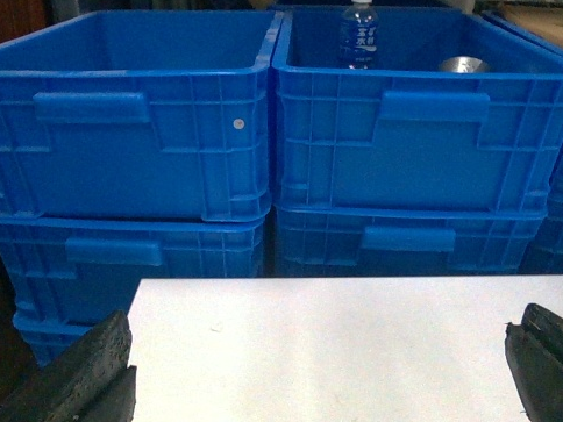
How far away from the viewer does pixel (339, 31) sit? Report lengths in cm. 81.0
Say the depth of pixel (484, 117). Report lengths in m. 0.454
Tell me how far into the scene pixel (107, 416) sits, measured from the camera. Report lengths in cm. 9.2
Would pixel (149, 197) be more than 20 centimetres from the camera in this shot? yes
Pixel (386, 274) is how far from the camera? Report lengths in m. 0.569
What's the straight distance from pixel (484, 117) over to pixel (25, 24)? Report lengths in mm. 793
